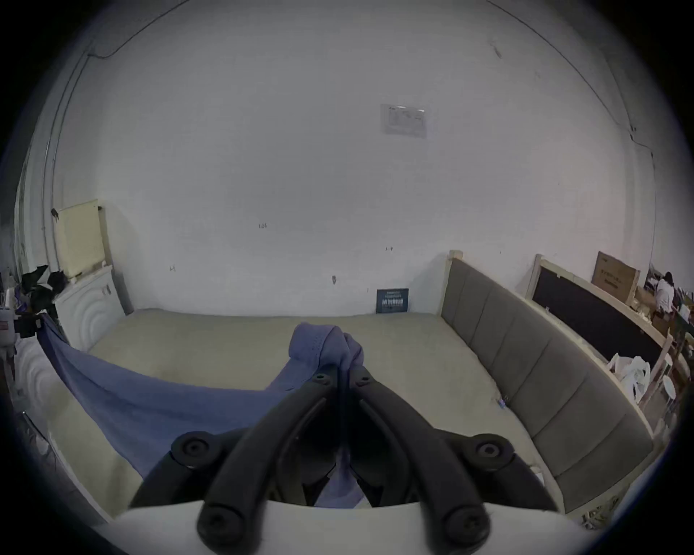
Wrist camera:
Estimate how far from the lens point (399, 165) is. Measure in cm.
84 centimetres.
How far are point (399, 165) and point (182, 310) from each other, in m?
1.49 metres.
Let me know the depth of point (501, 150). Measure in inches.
31 inches.
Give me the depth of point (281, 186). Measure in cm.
85 centimetres.
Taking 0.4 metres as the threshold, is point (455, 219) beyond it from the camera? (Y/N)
Y.
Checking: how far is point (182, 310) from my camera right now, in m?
1.02 metres.
